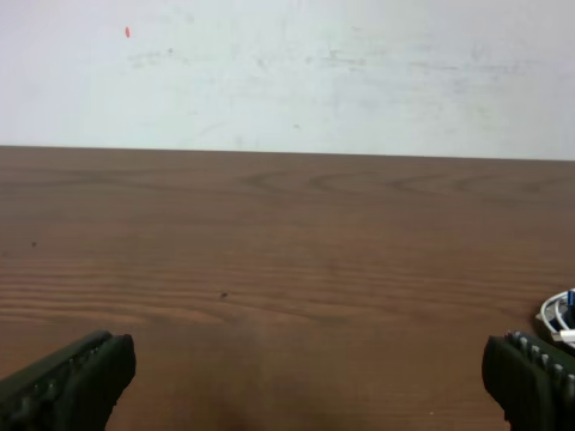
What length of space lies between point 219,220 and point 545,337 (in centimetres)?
33.5

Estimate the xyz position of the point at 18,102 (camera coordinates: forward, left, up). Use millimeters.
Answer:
(579, 385, 163)

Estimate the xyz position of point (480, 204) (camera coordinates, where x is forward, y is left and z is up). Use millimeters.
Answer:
(494, -254, 15)

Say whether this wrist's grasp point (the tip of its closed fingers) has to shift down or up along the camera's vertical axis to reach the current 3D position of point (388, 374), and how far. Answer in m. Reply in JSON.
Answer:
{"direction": "down", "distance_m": 0.082}

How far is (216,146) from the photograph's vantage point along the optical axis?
24.03 inches

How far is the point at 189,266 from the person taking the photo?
0.38m

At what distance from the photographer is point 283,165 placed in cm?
57.7

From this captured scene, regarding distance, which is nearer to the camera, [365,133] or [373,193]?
[373,193]

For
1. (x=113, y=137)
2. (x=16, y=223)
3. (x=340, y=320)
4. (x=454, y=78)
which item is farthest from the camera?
(x=113, y=137)

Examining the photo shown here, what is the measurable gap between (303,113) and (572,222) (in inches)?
15.27

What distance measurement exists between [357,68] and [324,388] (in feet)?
1.45

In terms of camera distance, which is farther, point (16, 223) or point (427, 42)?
point (427, 42)

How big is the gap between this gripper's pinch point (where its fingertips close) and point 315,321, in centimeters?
23.4

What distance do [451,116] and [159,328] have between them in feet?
1.67

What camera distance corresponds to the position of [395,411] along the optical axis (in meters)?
0.25

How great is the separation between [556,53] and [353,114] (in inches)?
12.06

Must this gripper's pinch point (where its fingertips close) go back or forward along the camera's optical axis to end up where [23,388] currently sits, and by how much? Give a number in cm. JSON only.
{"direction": "back", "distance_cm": 2.7}

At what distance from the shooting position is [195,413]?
0.25 m

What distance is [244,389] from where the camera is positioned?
0.27 m

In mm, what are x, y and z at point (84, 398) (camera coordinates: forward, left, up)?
(76, 39, -35)

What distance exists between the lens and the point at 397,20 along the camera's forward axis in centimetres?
52.0

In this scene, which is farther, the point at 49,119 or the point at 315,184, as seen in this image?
the point at 49,119

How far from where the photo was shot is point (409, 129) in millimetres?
596

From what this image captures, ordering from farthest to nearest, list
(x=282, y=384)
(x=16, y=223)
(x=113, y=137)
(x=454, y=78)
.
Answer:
(x=113, y=137)
(x=454, y=78)
(x=16, y=223)
(x=282, y=384)

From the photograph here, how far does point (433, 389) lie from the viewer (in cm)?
26.8

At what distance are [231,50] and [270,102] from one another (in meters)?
0.09

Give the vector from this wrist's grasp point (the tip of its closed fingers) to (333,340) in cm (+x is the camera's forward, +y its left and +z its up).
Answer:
(21.0, -3.2, -6.5)
